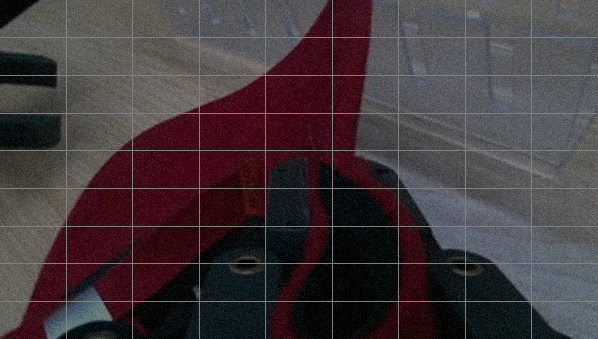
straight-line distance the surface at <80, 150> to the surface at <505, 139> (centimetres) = 26.3
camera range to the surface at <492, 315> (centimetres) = 6.2
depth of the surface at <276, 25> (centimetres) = 25.2
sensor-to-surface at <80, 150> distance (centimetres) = 29.9
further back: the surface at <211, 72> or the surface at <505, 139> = surface at <211, 72>
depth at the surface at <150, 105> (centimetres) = 30.7
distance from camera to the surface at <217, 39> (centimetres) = 31.6
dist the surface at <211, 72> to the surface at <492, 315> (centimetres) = 27.8
